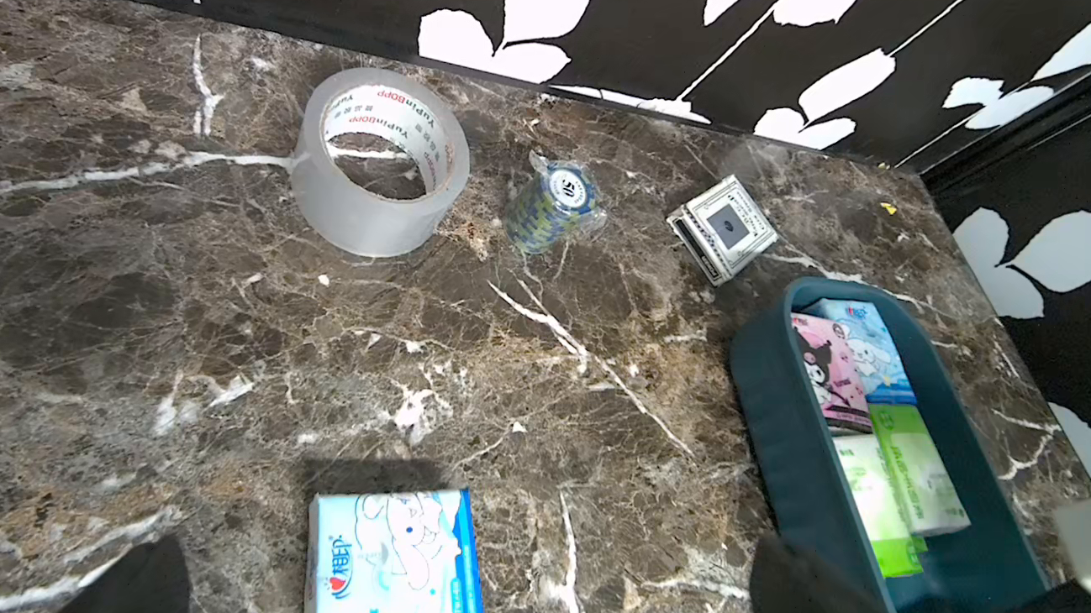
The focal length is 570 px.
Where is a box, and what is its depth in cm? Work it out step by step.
Location: (395, 579)
Edges: (308, 574), (475, 554)
Size in the image = sqrt((475 - 308)**2 + (574 - 554)**2) = 168 px
Physical size ~ 7.3 cm
Distance = focal length * physical size / size in the image = 570 * 7.3 / 168 = 24.8 cm
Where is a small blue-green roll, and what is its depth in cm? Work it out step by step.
Location: (557, 197)
Edges: (510, 237), (587, 175)
Size in the image = sqrt((587 - 510)**2 + (237 - 175)**2) = 99 px
Physical size ~ 6.3 cm
Distance = focal length * physical size / size in the image = 570 * 6.3 / 99 = 36.3 cm
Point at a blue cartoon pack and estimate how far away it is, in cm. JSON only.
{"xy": [888, 390], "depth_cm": 39.0}
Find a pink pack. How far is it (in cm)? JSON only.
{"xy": [821, 334], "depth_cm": 38.6}
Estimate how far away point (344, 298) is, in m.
0.32
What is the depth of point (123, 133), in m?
0.31
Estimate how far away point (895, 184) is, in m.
0.69
